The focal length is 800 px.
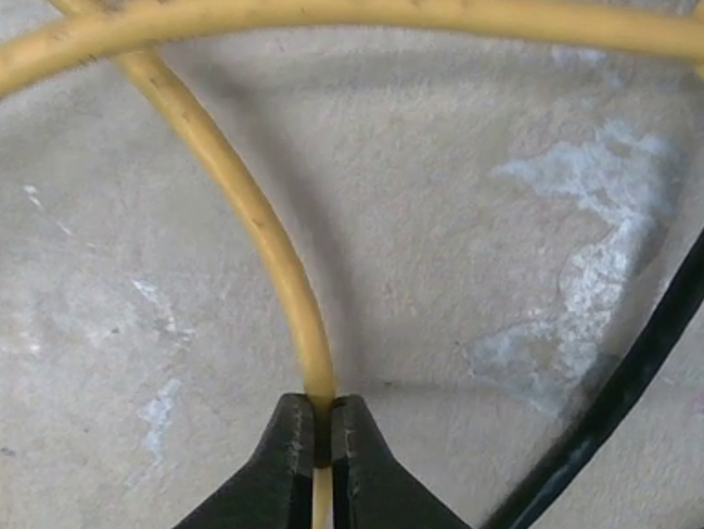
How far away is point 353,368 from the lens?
6.22 inches

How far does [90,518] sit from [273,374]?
5.8 centimetres

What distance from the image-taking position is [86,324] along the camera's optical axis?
15.8cm

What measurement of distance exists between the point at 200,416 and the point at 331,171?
0.194 ft

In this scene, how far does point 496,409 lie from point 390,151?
0.186ft

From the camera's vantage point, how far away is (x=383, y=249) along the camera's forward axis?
14.9cm

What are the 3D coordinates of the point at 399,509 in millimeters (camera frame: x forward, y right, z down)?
(88, 5, 28)

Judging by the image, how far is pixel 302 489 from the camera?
0.10 m

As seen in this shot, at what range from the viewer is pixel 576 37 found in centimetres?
11.9

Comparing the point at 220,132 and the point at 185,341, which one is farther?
the point at 185,341

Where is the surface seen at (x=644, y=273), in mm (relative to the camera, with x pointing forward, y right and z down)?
(148, 54, 2)

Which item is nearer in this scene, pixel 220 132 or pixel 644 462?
pixel 220 132

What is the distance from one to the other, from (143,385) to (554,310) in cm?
8.4

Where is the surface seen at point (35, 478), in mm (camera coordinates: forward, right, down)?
(172, -71, 48)

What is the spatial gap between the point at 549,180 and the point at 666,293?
0.03 m

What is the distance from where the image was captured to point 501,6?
11.6 centimetres

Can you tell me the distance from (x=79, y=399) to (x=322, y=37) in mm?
89

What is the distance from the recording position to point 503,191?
0.14 metres

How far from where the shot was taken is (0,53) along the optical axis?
122 millimetres

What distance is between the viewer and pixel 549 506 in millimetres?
164

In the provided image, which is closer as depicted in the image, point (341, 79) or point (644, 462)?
point (341, 79)
